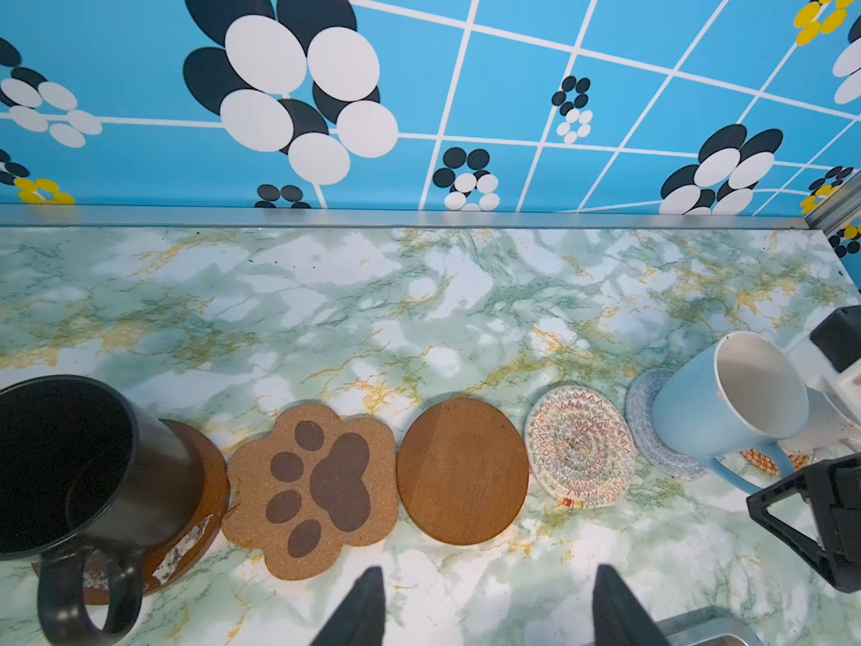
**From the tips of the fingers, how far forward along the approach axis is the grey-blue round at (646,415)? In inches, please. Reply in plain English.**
In the pointing direction, the distance still to close between the jaws and the grey-blue round at (646,415) is 10.8 in.

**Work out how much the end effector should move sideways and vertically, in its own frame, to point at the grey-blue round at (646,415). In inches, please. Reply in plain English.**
In gripper coordinates, pointing the fingers straight at the grey-blue round at (646,415) calls for a shift of 6.3 in right and 5.9 in down.

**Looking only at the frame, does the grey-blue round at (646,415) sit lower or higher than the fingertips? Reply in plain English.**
The grey-blue round at (646,415) is higher in the frame.

